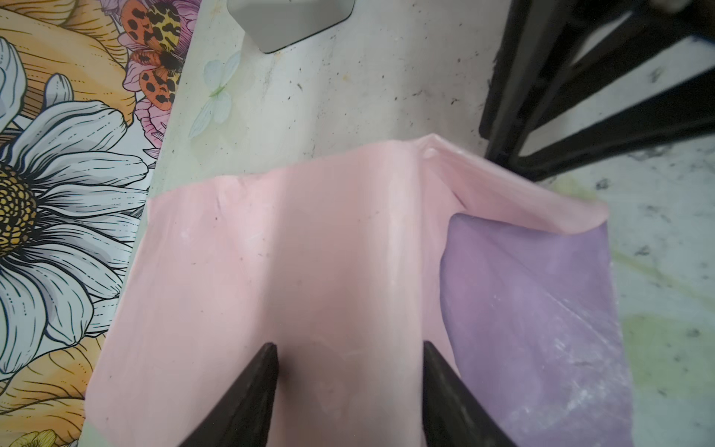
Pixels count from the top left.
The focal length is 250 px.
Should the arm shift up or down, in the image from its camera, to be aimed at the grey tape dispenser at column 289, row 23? Up
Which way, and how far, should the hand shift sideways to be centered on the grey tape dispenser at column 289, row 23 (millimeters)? 51 millimeters to the left
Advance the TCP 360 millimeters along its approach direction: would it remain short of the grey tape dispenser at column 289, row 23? No
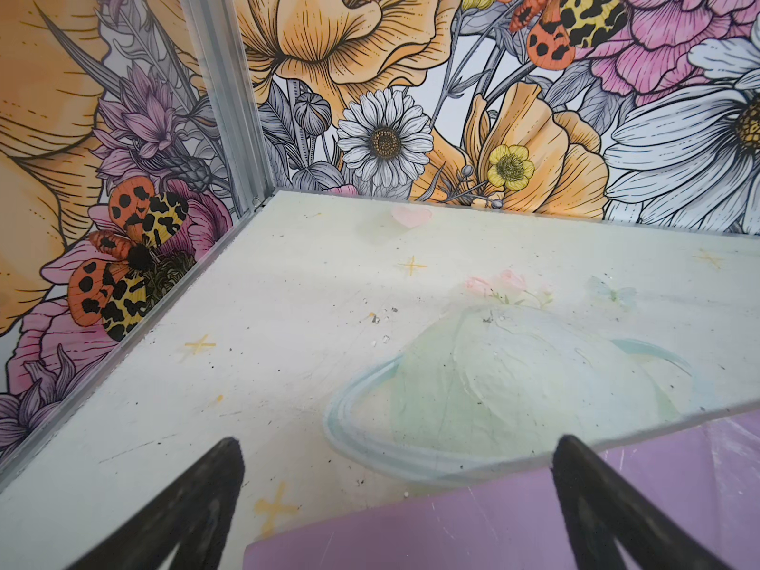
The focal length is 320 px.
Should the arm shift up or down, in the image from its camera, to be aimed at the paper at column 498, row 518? Down
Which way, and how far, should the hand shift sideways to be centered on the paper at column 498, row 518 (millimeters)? 55 millimeters to the right
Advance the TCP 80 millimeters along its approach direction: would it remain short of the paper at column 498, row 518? No
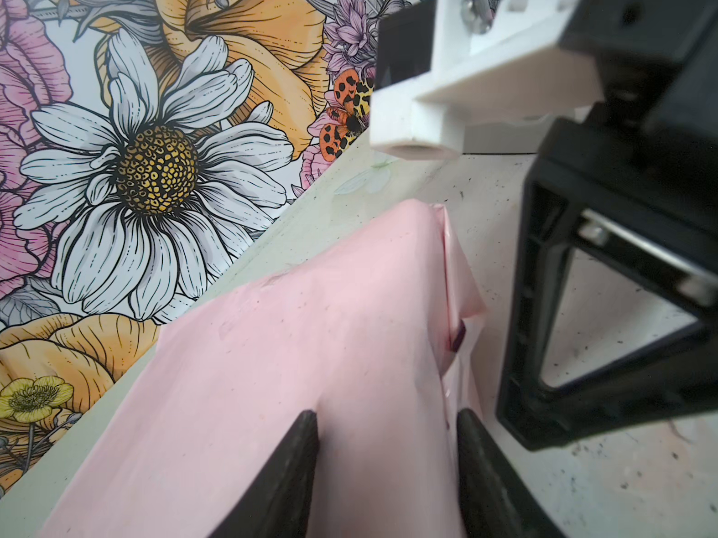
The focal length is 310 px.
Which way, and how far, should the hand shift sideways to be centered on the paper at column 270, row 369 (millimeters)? 47 millimeters to the left
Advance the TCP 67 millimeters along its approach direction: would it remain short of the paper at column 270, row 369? No
